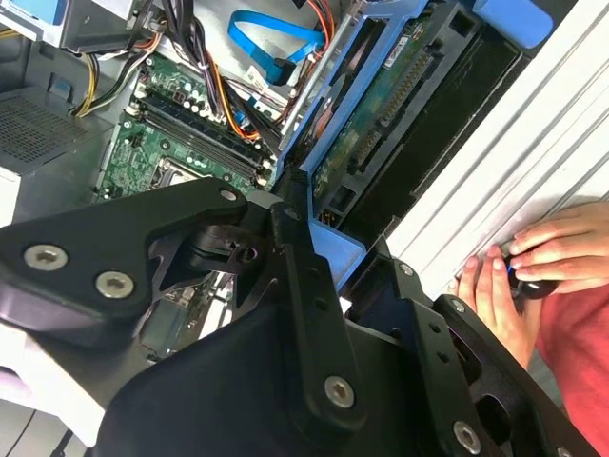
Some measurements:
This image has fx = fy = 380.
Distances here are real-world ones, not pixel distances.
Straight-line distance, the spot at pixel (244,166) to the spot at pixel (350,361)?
Looks like 0.364 meters.

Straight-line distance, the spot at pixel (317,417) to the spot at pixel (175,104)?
Looks like 0.389 meters.

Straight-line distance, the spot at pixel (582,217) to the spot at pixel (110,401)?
Looks like 0.498 meters.

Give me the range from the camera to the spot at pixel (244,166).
The camera is 0.417 meters from the spot at pixel (244,166).

